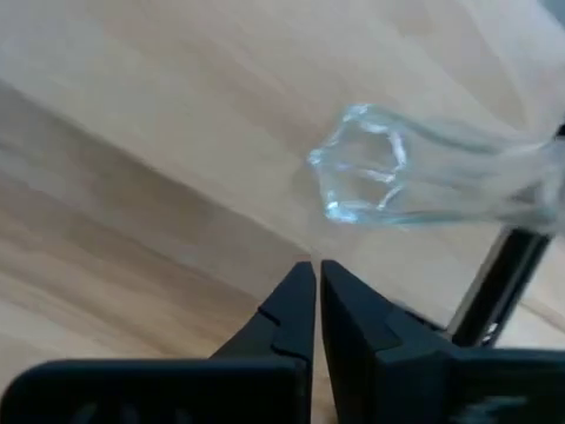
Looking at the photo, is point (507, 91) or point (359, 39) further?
point (507, 91)

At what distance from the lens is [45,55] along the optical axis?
15.4cm

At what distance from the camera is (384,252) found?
0.22 m

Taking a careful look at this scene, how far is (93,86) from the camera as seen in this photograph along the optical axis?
162mm

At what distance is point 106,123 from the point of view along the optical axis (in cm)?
16.5

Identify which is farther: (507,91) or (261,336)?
(507,91)

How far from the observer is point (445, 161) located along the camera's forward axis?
0.22 meters

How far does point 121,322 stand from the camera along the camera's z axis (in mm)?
220

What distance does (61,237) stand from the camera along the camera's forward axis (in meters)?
0.20

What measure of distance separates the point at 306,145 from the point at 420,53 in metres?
0.08

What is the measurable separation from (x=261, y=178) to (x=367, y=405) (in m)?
0.14

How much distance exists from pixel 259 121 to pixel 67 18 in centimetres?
9.0

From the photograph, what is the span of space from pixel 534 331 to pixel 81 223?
367 mm

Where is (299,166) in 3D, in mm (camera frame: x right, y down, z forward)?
(9, -23, 195)

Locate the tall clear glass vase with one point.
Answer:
[450, 190]

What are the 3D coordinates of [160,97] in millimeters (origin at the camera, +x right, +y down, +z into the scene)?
(-54, -51, 170)

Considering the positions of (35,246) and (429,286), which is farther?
(429,286)

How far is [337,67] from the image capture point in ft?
0.63
